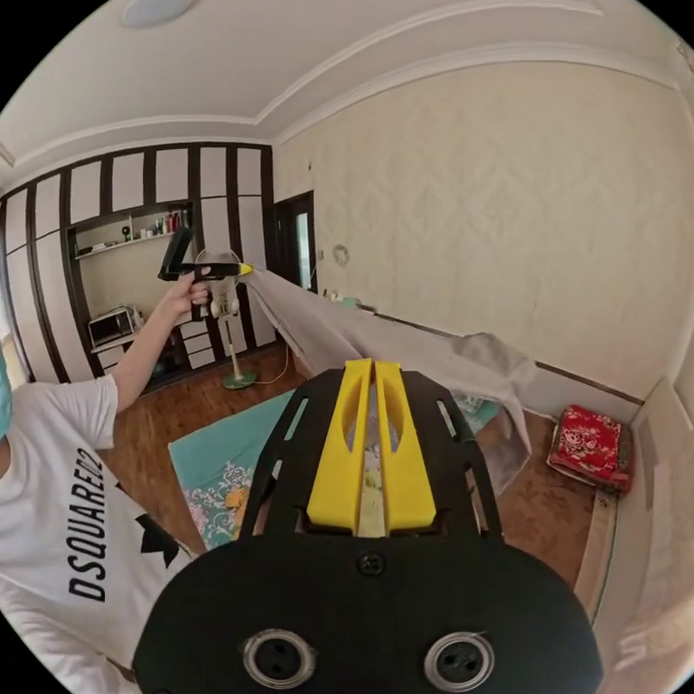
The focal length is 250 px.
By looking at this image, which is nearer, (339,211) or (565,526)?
(565,526)

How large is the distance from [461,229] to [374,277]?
0.956m

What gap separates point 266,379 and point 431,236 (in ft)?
8.132

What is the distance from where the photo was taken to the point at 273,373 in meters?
3.271

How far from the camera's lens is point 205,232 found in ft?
9.331

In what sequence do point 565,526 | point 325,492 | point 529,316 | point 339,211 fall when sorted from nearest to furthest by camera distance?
point 325,492 → point 565,526 → point 529,316 → point 339,211

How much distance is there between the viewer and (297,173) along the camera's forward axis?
2.762 m

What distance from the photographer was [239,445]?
4.567 feet

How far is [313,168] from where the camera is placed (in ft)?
8.344

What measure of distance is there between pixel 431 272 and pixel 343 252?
1043mm

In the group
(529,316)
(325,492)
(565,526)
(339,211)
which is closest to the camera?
(325,492)

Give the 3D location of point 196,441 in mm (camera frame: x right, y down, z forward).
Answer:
(-980, 584, 1417)

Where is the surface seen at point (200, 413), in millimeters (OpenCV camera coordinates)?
(-1657, 709, 2541)

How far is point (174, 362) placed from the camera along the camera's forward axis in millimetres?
3138

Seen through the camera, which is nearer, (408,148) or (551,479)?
(551,479)

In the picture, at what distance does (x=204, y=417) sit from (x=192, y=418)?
147 mm

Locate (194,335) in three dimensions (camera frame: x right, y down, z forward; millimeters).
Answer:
(-2083, -181, 3164)

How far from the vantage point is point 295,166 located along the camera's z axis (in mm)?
2746

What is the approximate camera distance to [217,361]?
3474mm

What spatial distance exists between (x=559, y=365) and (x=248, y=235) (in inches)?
148.64

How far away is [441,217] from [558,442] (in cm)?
173.9

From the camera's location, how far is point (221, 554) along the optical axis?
43 mm

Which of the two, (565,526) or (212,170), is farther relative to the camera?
(212,170)
